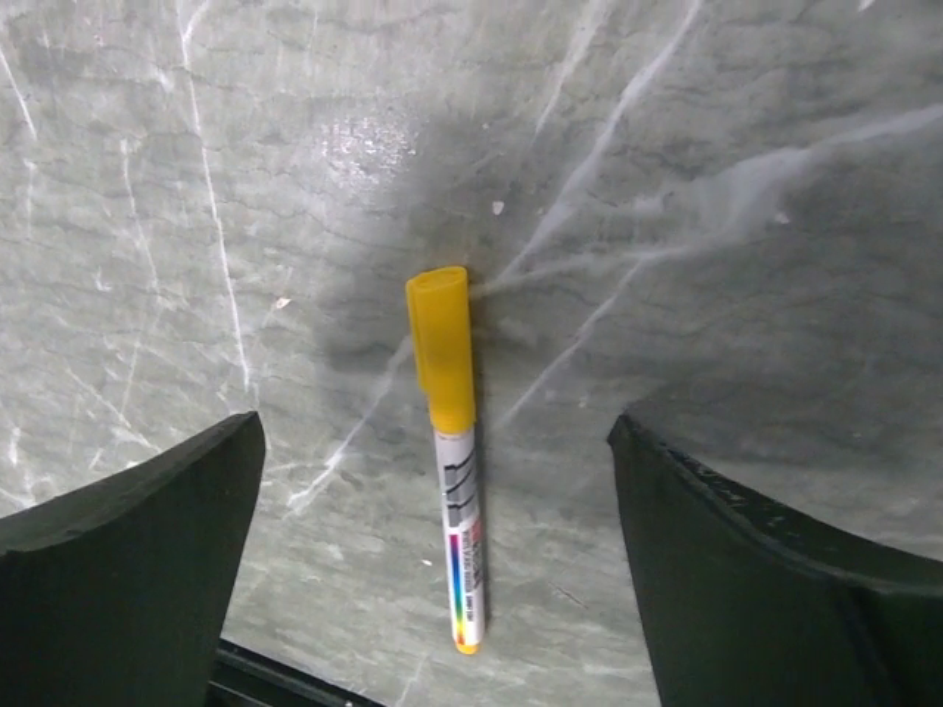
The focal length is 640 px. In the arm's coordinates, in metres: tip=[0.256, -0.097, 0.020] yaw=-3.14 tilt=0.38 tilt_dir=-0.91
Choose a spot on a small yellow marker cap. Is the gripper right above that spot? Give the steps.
Small yellow marker cap: at (436, 290)
Going straight down, the gripper lands at: (442, 420)
Gap right in the picture ~ -0.001 m
Gap up in the picture ~ 0.035 m
Picture right, in the arm's axes = (cos(yaw), sin(yaw)) = (cos(-3.14), sin(-3.14)) = (-1.000, -0.002)
Picture up, in the arm's axes = (-sin(yaw), cos(yaw)) = (0.002, -1.000)
Move = gap right * picture right + gap up * picture up = -0.001 * (-1.000, -0.002) + 0.035 * (0.002, -1.000) = (0.001, -0.035) m
Goal = tip + move = (0.256, -0.097) + (0.001, -0.035) = (0.257, -0.132) m
Distance to move = sqrt(0.001**2 + (-0.035)**2) = 0.035 m
Lined up (within 0.02 m)? 0.035 >= 0.02, so no
